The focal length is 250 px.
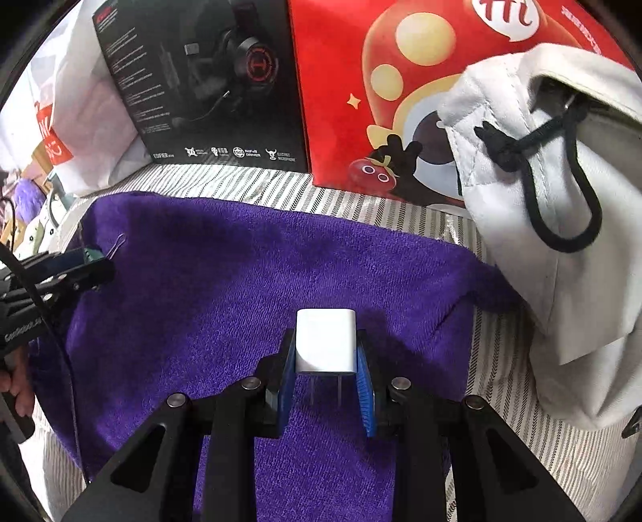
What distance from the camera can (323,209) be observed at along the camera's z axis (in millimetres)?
179

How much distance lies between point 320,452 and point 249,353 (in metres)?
0.066

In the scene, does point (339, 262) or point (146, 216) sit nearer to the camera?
point (339, 262)

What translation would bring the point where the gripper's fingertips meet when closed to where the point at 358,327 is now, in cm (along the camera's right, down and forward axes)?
(1.6, -0.8, 0.0)

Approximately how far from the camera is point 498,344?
0.124 meters

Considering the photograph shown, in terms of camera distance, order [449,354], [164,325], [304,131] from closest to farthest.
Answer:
[449,354]
[164,325]
[304,131]

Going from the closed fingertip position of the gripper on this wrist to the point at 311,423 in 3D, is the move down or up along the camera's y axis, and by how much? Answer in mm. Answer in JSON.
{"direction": "down", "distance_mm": 39}

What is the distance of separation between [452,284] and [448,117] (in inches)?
3.02

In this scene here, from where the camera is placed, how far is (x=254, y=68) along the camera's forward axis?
0.388 ft

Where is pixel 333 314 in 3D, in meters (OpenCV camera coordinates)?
(0.003, 0.018, 0.109)

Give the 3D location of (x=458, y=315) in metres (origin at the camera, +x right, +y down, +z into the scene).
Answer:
(0.060, 0.019, 0.100)

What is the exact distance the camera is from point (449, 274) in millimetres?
106

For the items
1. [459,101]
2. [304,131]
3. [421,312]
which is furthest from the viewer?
[304,131]

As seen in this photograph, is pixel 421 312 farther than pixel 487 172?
Yes

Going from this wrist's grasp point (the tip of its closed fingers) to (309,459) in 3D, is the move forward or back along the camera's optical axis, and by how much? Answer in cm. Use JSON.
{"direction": "back", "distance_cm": 3.0}

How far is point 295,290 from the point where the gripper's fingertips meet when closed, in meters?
0.034

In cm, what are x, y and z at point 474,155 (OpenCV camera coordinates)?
(5.8, -4.6, 7.6)

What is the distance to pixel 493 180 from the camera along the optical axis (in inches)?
2.73

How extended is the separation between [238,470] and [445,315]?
103 millimetres

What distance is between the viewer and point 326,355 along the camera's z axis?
0.328 feet

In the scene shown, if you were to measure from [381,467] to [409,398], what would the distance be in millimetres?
65

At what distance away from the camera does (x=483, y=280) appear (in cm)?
9.9

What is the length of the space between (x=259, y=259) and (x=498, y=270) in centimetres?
13.6

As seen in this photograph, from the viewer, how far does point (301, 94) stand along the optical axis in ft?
0.425

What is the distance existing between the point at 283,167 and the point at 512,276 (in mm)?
190

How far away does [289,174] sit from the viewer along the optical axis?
0.200m

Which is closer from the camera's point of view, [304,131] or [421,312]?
[421,312]
